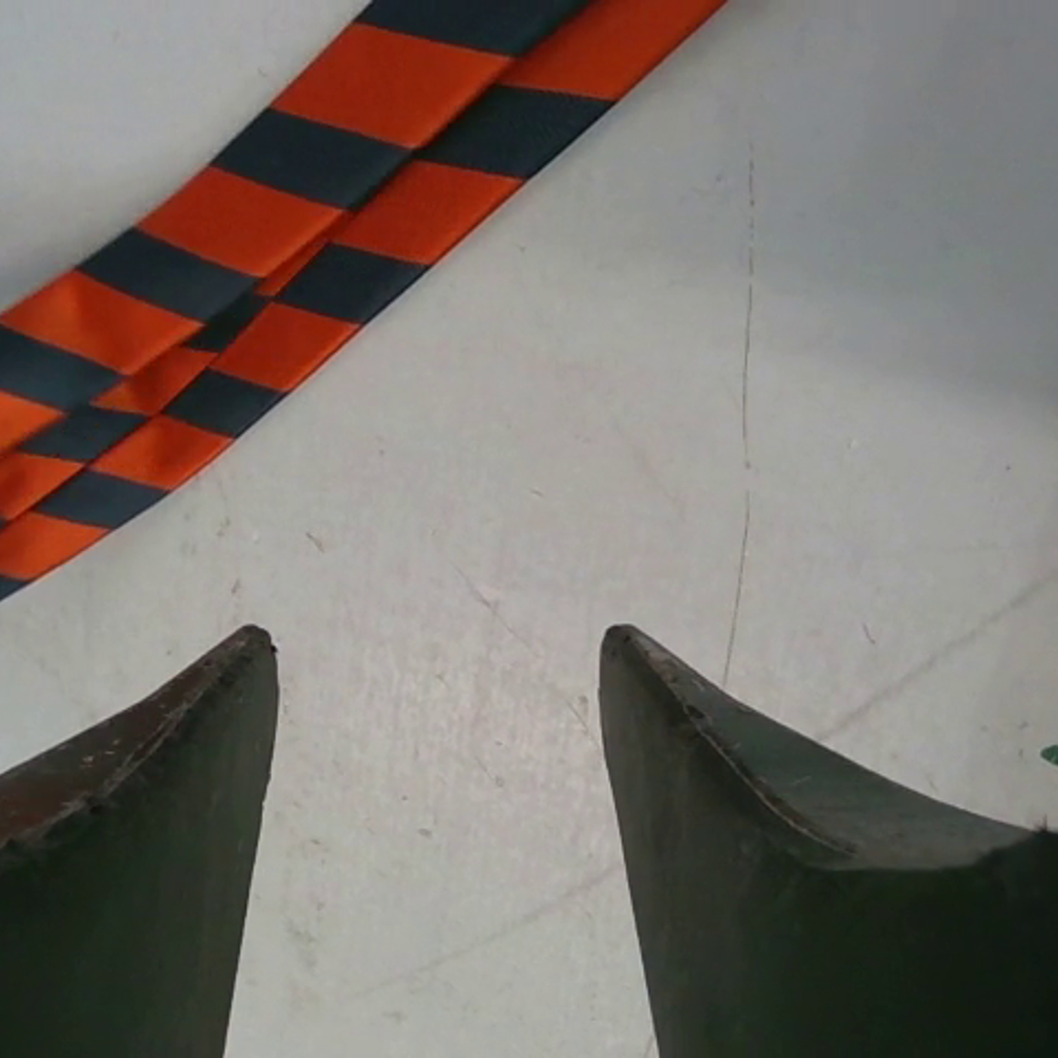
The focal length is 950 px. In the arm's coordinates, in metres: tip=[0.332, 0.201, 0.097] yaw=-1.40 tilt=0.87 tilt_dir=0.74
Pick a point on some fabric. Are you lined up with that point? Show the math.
Fabric: pixel (89, 397)
Where the gripper would land if lowered straight down: (641, 544)
Offset right in the image: about -0.160 m
Offset up in the image: about 0.033 m
Image right, in the arm's axes = (cos(yaw), sin(yaw)) = (cos(-1.40), sin(-1.40)) = (0.170, -0.985)
Image up, in the arm's axes = (-sin(yaw), cos(yaw)) = (0.985, 0.170)
Move = offset right * image right + offset up * image up = -0.160 * (0.170, -0.985) + 0.033 * (0.985, 0.170) = (0.005, 0.163) m
New position = tip + move = (0.332, 0.201) + (0.005, 0.163) = (0.337, 0.364) m
Length of the move = sqrt(0.005^2 + 0.163^2) = 0.163 m
Lined up (within 0.02 m)? 0.163 >= 0.02, so no
